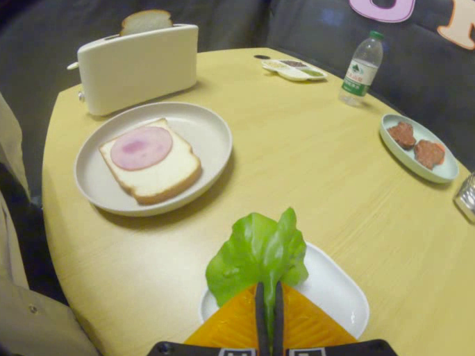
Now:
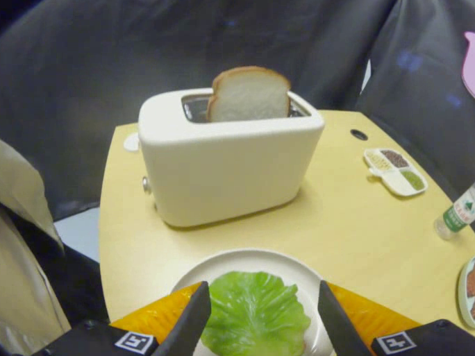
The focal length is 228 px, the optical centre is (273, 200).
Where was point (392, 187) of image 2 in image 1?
[287, 75]
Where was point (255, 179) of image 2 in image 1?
[155, 66]
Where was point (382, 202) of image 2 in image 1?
[280, 85]
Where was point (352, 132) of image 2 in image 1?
[256, 56]
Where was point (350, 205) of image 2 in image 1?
[246, 89]
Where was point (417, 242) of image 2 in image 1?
[319, 107]
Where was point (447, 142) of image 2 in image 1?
[348, 50]
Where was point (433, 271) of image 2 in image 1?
[344, 125]
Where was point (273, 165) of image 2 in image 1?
[166, 55]
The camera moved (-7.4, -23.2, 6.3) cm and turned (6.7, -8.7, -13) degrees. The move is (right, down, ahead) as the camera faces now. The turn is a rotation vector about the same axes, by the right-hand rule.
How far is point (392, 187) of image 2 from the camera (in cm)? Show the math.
Match in image 1: (287, 75)
Lens distortion: too large to triangulate
Depth ≈ 43.8 cm
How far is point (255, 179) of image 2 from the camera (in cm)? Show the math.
Match in image 1: (155, 66)
Lens distortion: too large to triangulate
Depth ≈ 27.7 cm
